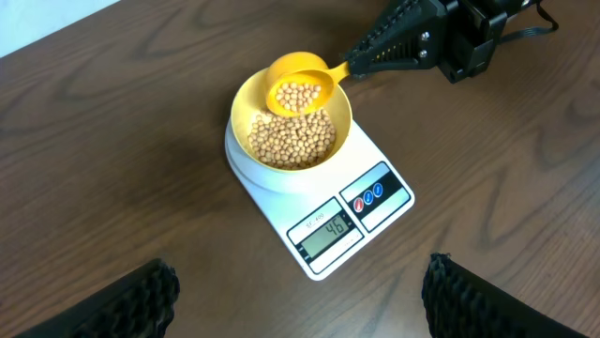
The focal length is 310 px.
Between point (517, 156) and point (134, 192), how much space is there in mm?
480

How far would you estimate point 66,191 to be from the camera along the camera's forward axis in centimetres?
34.6

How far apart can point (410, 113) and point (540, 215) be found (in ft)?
0.660

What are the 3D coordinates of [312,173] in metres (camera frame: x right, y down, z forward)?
(0.009, 0.004, 0.311)

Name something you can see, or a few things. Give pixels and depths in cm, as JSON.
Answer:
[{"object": "white flat scale", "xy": [391, 193], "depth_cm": 35.2}, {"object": "pale yellow round bowl", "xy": [242, 112], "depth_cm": 31.3}, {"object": "bright yellow plastic scoop", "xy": [298, 86], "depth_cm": 29.4}]

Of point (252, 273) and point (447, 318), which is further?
point (252, 273)

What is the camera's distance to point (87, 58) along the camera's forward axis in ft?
1.335

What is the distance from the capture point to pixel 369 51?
9.62 inches

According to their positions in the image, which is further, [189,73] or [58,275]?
[189,73]

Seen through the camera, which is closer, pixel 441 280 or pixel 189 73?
pixel 441 280

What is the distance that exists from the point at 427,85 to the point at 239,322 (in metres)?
0.381

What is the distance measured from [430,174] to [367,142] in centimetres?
9.2

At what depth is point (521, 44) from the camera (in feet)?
1.515

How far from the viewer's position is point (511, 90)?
0.431m

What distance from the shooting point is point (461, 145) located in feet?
1.295

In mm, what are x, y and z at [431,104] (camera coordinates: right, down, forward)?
(175, -88, 414)

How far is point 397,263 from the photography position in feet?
1.114

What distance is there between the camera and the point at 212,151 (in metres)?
0.372
